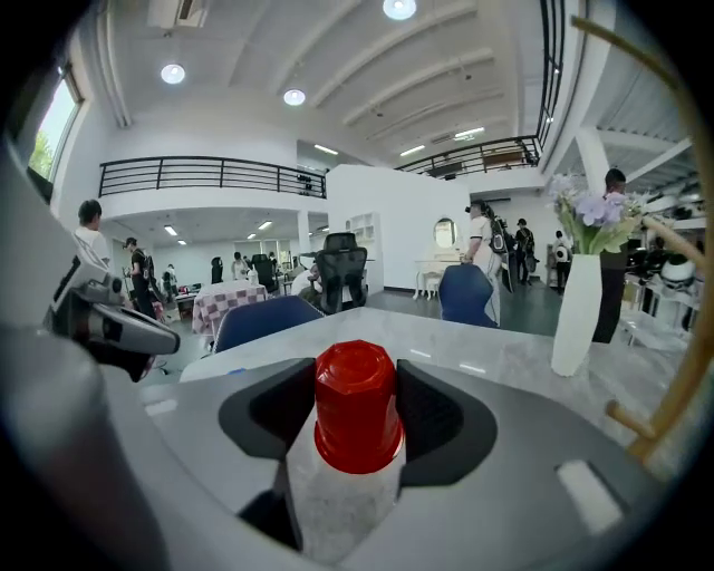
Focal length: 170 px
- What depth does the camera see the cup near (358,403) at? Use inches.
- The cup near (358,403) sits about 2.9 in away.
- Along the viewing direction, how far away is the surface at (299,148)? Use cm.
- 506.3 cm from the camera.
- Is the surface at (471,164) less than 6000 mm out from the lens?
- yes
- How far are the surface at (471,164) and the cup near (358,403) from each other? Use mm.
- It's about 5814 mm.
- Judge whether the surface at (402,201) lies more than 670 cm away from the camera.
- no
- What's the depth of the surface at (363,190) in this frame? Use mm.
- That's 4040 mm.
